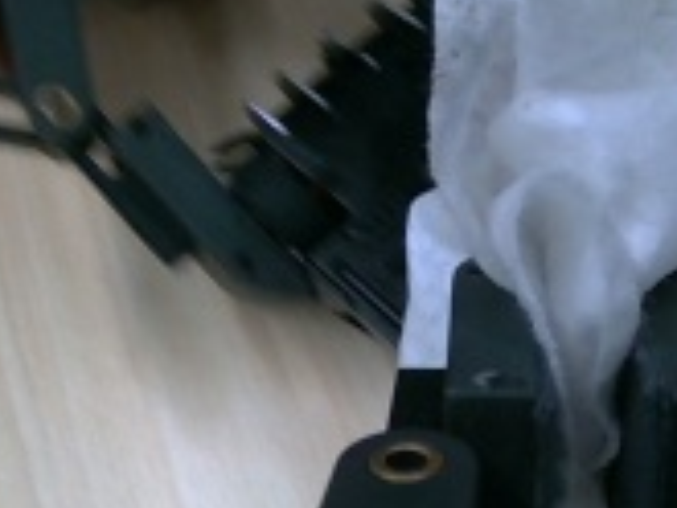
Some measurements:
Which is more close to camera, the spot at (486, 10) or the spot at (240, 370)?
spot at (486, 10)
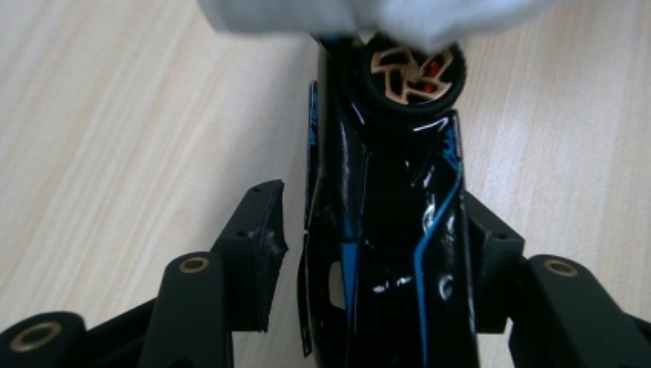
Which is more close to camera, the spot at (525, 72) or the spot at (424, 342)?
spot at (424, 342)
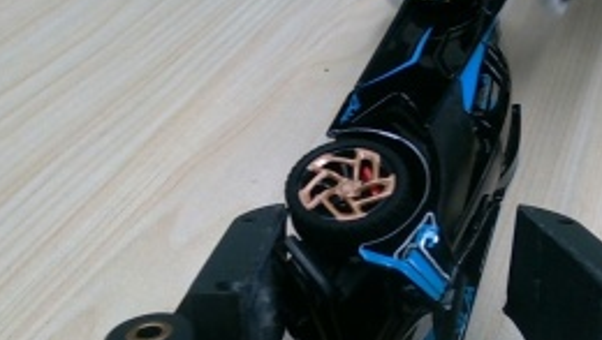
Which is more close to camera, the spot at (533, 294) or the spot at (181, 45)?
spot at (533, 294)
